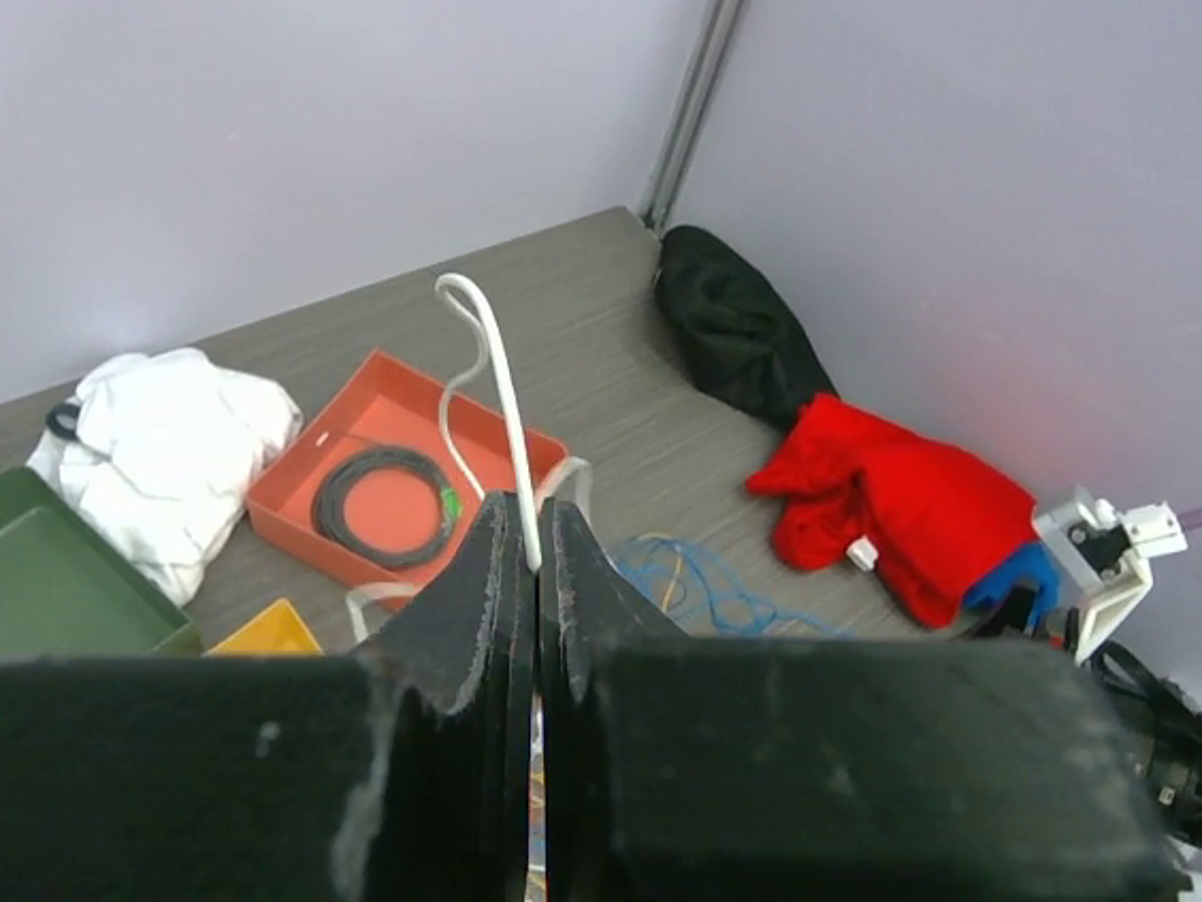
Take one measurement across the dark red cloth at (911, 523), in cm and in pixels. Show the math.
Real size ≈ 21.1 cm
Edges: (770, 461), (1000, 562)
Size in pixels = √((1000 - 770)² + (562 - 461)²) = 251 px
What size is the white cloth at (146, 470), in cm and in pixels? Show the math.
Real size ≈ 16.8 cm
Edges: (104, 536), (215, 364)
Size in pixels = √((215 - 104)² + (536 - 364)²) = 205 px
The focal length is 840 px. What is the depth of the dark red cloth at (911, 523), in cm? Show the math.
Distance = focal length · real size / size in pixels = 840 · 21.1 / 251 = 70.6 cm
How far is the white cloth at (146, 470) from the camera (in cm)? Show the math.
Distance = focal length · real size / size in pixels = 840 · 16.8 / 205 = 68.8 cm
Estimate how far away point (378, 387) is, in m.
0.775
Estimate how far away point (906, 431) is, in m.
0.816
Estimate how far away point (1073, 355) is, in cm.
71.4
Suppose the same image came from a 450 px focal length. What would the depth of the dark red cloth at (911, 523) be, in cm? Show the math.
Distance = focal length · real size / size in pixels = 450 · 21.1 / 251 = 37.8 cm
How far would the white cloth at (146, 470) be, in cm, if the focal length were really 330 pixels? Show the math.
Distance = focal length · real size / size in pixels = 330 · 16.8 / 205 = 27.0 cm
